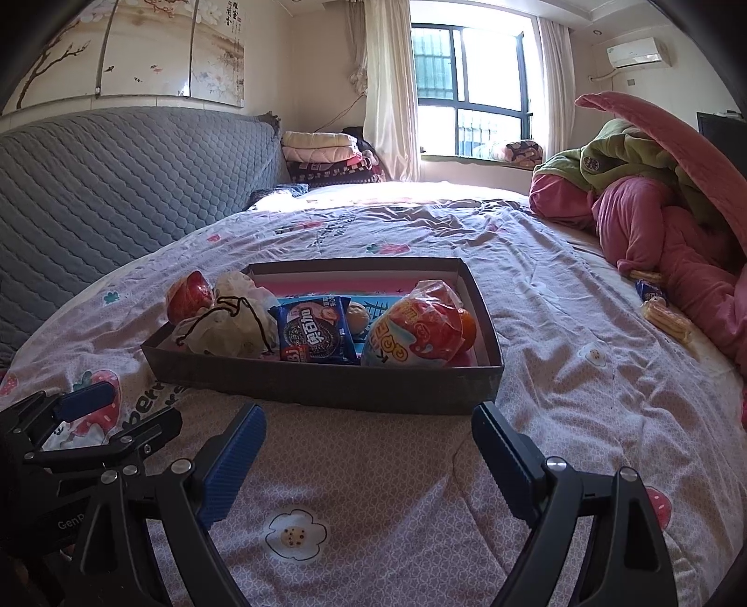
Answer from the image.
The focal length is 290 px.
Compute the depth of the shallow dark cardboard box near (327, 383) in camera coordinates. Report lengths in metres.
0.177 metres.
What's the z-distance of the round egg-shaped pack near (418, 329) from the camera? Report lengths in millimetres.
159 millimetres.
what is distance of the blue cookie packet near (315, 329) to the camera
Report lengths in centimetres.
20.3 centimetres.
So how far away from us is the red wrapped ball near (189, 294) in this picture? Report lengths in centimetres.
22.3 centimetres.
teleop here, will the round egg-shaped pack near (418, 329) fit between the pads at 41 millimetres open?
No.
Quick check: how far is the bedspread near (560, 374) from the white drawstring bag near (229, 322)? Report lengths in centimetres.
26.3 centimetres.
